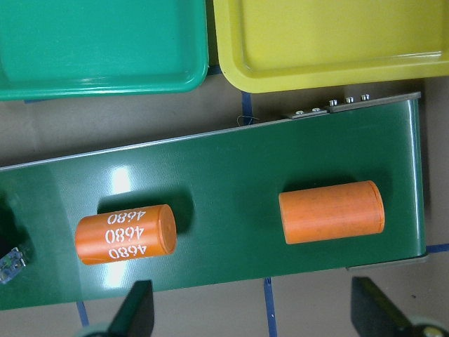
Q: Let me know the length of the cylinder near 348,210. Report lengths in millimeters. Leave out the unit.
A: 84
Q: How wide is the cylinder near 348,210, so I know how far to open the claw (millimeters)? Leave out the unit.
A: 45
Q: Find the distance between the cylinder near 348,210 and the camera. Report lengths in millimeters. Leave out the unit.
A: 274
